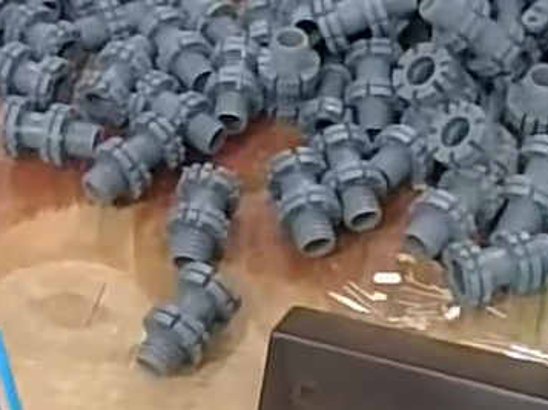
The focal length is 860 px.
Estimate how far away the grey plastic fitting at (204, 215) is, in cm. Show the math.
Edge pixels: (208, 163), (180, 267)
Real size ≈ 3.9 cm
Size in the image = √((208 − 180)² + (267 − 163)²) = 108 px
Distance = focal length × real size / size in the image = 860 × 3.9 / 108 = 31.1 cm
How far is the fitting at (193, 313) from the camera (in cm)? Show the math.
Edge pixels: (218, 272), (152, 375)
Real size ≈ 4.1 cm
Size in the image = √((218 − 152)² + (375 − 272)²) = 122 px
Distance = focal length × real size / size in the image = 860 × 4.1 / 122 = 28.9 cm
